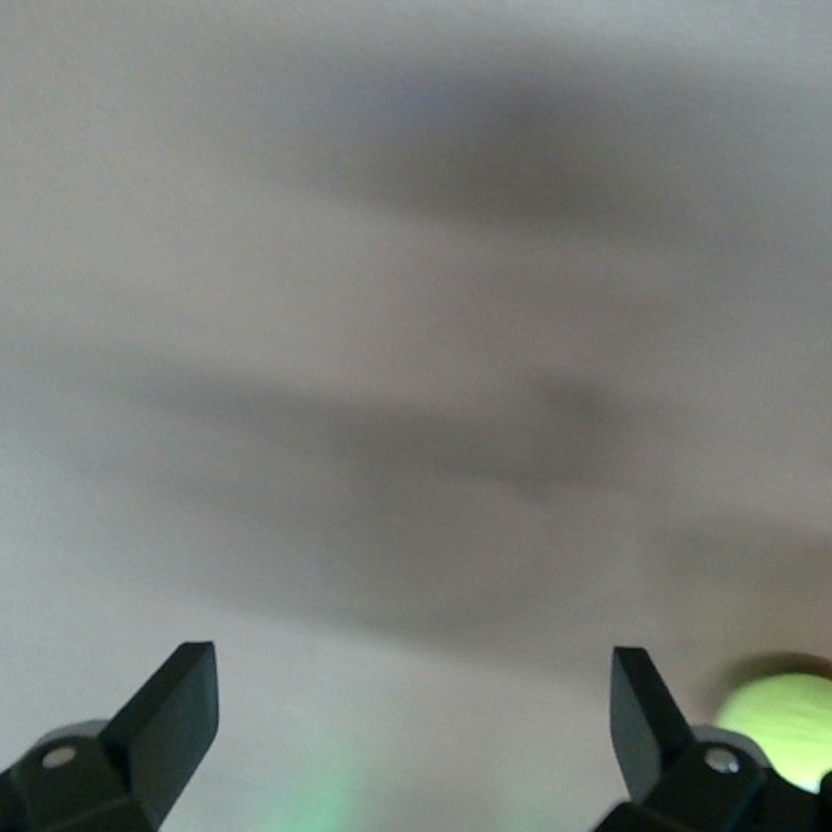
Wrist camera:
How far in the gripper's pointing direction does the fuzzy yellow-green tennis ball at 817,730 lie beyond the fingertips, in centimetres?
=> I'd say 7 centimetres.
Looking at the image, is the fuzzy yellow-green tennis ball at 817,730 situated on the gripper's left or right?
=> Right, I think.
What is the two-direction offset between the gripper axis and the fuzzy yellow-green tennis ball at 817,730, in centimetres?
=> It's 14 centimetres right and 6 centimetres down.
